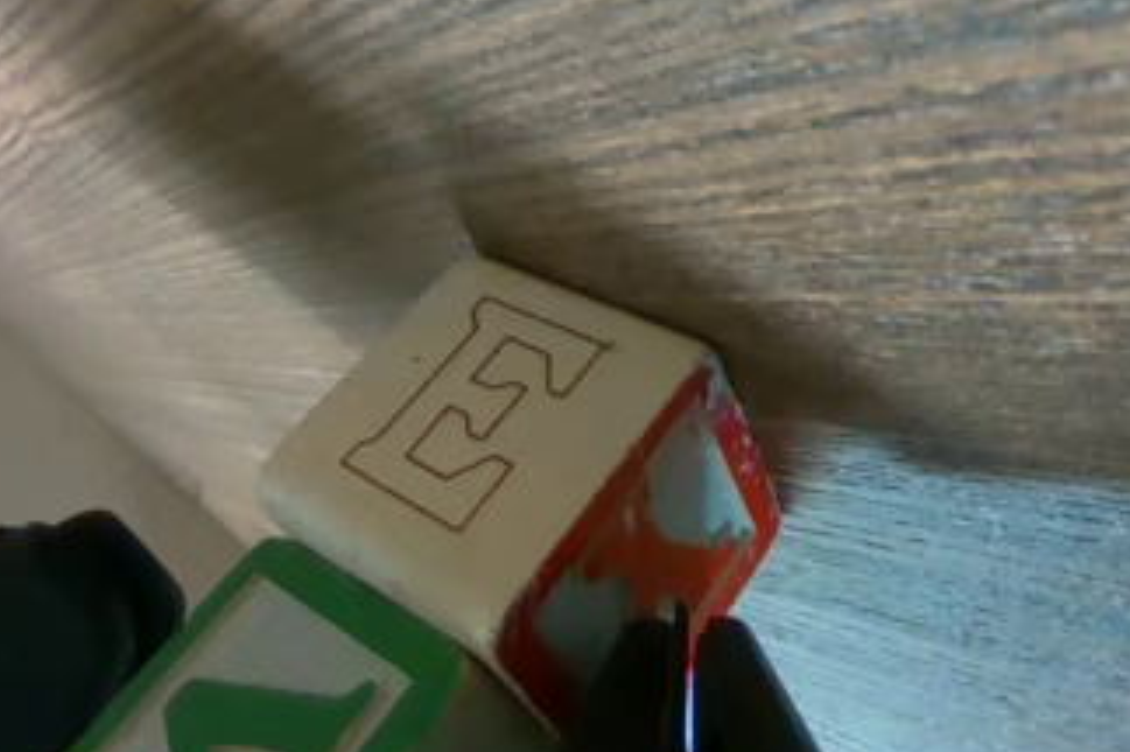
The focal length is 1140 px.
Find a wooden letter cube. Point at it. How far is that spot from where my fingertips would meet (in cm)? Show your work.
Where the fingertips would meet: pixel (686, 669), depth ≈ 9.5 cm
Wooden letter cube: pixel (516, 470), depth ≈ 8.9 cm
Forward = object depth - fingertip depth = 8.9 - 9.5 = -0.6 cm
Right of the fingertips ≈ -1.3 cm
Down from the fingertips ≈ -1.8 cm
Distance = √(forward² + right² + down²) = √((-0.6)² + (-1.3)² + (-1.8)²) = 2.3 cm
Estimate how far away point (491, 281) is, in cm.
10.4
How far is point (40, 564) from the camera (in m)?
0.10
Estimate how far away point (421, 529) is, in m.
0.09
